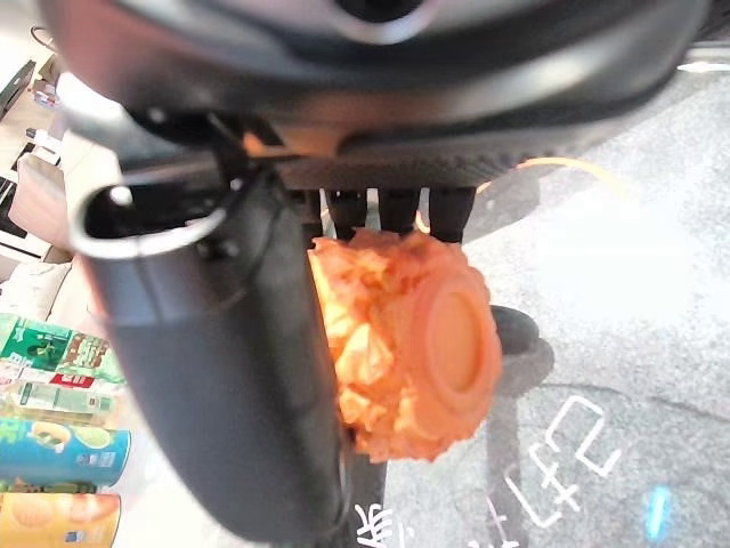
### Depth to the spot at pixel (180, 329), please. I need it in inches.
Approximately 2.1 in

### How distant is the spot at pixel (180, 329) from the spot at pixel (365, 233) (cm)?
Approximately 7.8 cm

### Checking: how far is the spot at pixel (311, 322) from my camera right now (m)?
Approximately 0.068 m

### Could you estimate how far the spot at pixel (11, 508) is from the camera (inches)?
Approximately 12.4 in

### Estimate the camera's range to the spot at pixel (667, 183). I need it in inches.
Approximately 6.3 in

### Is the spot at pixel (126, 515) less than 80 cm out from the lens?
Yes

